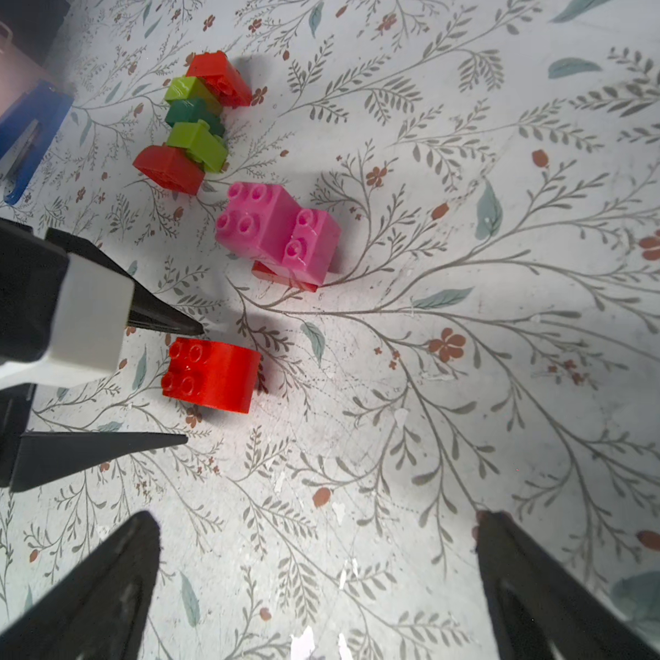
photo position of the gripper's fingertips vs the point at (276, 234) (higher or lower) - lower
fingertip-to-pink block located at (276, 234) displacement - left 2 cm, up 4 cm, forward 12 cm
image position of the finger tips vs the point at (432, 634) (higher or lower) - higher
